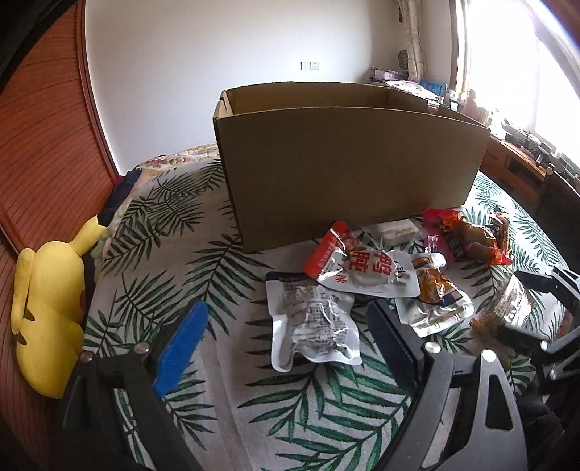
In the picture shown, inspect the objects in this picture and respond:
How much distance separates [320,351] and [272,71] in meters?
2.099

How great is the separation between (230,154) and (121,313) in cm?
17.4

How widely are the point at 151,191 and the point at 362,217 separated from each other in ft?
1.062

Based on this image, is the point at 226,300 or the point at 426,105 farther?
the point at 426,105

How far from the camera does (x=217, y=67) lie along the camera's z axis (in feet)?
4.521

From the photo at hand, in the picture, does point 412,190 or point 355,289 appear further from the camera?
point 412,190

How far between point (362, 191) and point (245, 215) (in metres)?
0.102

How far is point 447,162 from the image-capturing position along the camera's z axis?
181 millimetres

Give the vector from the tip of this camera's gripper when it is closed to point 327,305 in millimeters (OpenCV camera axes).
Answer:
(27, 10, 15)

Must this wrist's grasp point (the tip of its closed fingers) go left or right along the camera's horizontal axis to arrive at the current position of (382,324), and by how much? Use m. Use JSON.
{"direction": "right", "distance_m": 0.044}

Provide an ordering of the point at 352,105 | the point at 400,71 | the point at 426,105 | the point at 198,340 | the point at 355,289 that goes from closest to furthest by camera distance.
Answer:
the point at 198,340
the point at 355,289
the point at 426,105
the point at 352,105
the point at 400,71

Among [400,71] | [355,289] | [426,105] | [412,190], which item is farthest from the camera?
[400,71]

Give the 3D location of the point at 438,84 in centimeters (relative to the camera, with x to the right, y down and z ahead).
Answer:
(128.5, -133.1, 121.1)

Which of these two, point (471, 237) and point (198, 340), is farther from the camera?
point (471, 237)

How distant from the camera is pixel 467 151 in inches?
6.88

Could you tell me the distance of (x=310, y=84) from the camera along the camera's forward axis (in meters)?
0.304

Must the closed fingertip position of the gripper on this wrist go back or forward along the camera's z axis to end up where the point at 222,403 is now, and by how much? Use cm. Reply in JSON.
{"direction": "back", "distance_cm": 1.9}

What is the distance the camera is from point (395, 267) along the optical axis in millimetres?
167

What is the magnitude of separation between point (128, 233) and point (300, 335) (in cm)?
25.4

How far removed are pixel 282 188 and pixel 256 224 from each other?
39 millimetres

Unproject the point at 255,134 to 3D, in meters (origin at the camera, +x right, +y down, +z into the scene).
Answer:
(-0.021, -0.067, 0.128)

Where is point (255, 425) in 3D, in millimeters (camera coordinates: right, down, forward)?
(-21, 115, 101)

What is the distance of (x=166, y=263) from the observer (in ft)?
0.659

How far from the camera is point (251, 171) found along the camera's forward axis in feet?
0.482

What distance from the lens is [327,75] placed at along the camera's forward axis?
1650mm

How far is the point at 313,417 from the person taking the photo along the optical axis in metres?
0.105

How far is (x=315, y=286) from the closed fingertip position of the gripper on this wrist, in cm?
3.8
